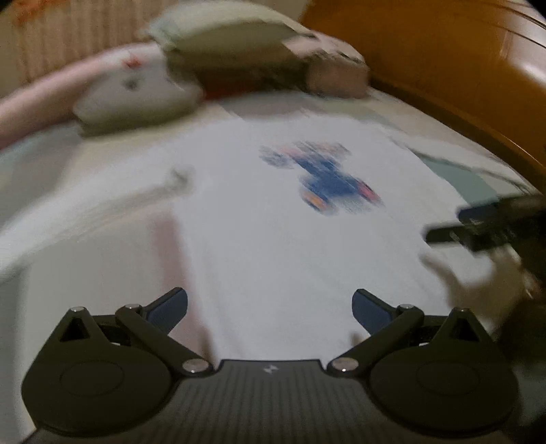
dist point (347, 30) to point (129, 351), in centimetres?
154.5 centimetres
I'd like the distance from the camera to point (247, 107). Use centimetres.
57.1 centimetres
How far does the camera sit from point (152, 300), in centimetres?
19.8 centimetres
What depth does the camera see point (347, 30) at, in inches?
40.0 inches
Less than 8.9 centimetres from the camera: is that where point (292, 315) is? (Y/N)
N
